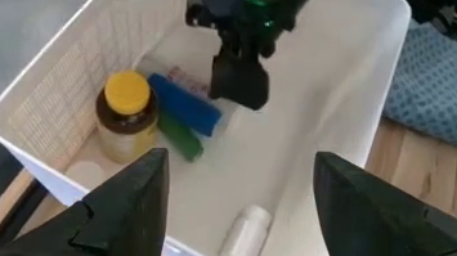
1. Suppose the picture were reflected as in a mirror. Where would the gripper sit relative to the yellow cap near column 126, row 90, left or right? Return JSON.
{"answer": "left"}
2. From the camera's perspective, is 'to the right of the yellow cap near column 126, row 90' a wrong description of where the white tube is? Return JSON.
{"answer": "no"}
